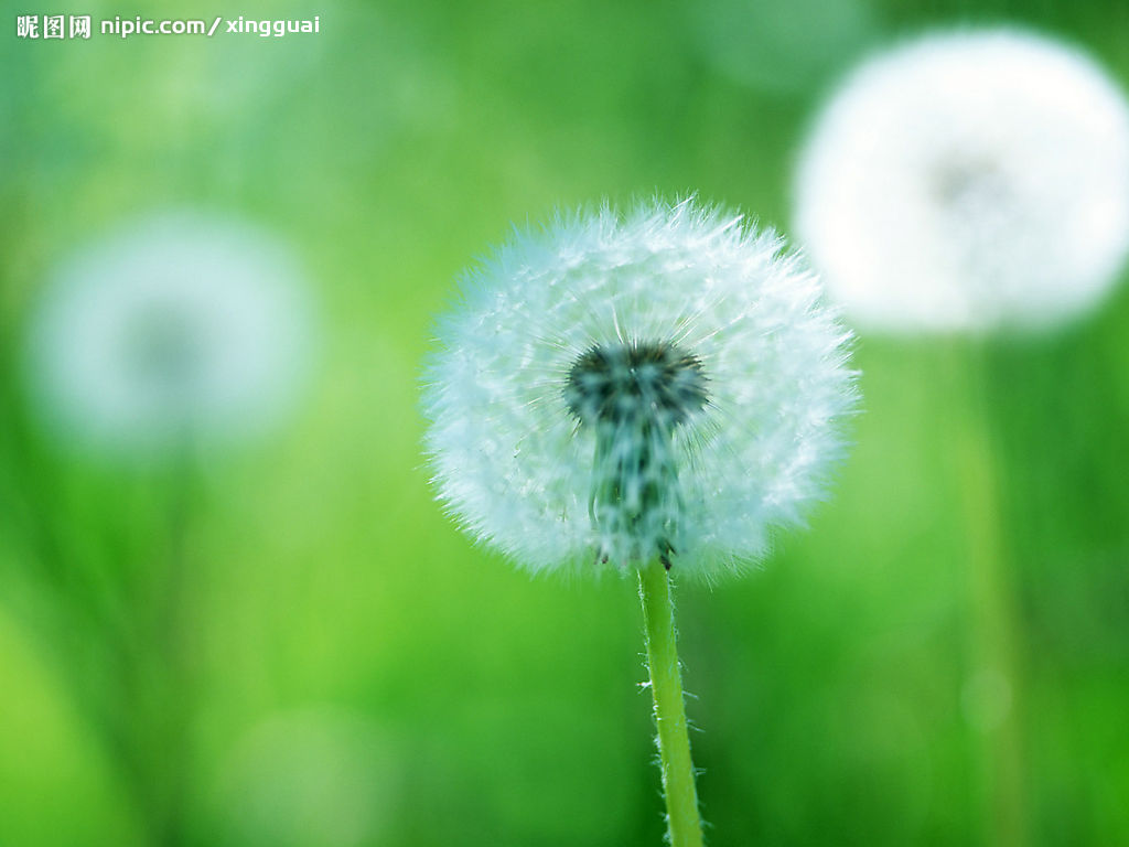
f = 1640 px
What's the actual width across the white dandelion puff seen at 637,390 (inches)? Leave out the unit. 1.6
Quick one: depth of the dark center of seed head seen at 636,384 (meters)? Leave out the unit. 0.149
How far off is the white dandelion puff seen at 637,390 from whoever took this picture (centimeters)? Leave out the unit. 14.8
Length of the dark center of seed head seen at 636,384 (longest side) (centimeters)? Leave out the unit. 1.3
